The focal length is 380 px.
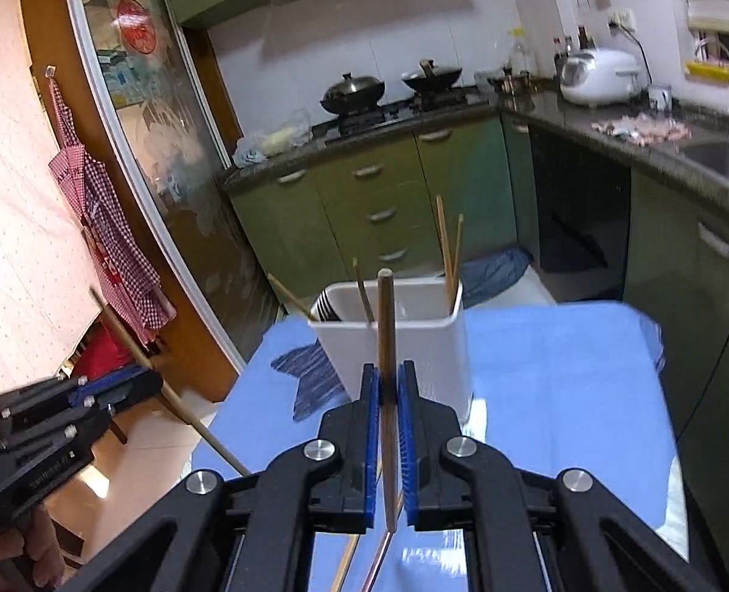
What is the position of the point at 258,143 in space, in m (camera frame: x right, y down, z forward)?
(-0.533, -0.754, 1.705)

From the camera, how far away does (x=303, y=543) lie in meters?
0.057

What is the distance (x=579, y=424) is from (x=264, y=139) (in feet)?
5.885

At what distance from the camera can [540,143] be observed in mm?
1151

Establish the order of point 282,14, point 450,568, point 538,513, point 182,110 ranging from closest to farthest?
point 538,513
point 450,568
point 182,110
point 282,14

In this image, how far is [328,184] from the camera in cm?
159.4

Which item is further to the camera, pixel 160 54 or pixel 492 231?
pixel 492 231

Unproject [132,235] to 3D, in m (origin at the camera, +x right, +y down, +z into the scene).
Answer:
(-0.794, -0.199, 1.089)

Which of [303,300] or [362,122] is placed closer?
[362,122]

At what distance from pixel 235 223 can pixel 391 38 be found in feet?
4.233

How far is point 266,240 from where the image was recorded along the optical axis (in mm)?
1748

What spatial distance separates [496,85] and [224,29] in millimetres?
1501

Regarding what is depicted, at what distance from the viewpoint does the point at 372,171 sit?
1.570 metres

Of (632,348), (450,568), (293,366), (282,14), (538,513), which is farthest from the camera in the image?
(282,14)

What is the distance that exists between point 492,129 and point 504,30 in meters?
0.828

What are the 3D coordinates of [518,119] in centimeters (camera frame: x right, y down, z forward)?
(59.1, -68.0, 124.2)

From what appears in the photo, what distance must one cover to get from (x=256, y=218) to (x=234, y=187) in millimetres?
186

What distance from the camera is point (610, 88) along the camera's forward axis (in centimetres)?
95.4

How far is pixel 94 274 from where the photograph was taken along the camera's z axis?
3.488ft

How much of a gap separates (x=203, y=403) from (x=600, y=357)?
1698mm

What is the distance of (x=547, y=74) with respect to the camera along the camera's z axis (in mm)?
1584

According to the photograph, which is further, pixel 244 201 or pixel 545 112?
pixel 244 201

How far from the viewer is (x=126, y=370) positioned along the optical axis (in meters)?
0.194
